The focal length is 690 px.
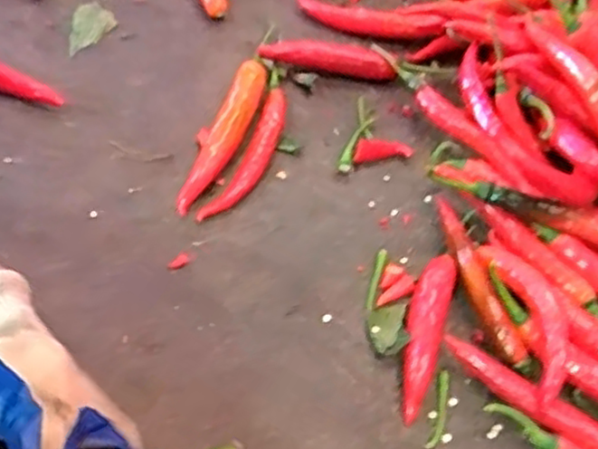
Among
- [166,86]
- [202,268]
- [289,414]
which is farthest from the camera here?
[166,86]

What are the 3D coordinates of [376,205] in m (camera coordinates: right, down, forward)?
(0.054, -0.014, 0.485)

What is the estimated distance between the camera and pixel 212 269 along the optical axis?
1.454ft

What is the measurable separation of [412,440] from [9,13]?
445mm

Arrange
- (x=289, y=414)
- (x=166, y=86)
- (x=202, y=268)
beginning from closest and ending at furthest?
(x=289, y=414), (x=202, y=268), (x=166, y=86)

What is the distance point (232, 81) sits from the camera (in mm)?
507

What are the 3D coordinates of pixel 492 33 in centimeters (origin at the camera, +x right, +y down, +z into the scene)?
(14.2, -14.0, 51.4)

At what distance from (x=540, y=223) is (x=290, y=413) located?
0.684 feet

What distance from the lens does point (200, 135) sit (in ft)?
1.604

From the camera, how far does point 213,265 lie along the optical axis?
0.445 metres

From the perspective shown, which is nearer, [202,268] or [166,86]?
[202,268]

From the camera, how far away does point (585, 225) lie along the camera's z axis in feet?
1.507

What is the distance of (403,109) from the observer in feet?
1.780

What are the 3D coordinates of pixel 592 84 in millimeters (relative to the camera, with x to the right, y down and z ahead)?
(201, -96, 483)

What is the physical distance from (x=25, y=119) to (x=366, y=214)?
25.4cm

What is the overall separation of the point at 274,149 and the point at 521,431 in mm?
244

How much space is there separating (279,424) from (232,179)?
17.2 centimetres

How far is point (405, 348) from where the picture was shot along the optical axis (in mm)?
419

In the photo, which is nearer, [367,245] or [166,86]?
[367,245]

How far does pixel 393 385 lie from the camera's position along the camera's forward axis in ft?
1.375

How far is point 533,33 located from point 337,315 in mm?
262

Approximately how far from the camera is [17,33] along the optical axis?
0.532m
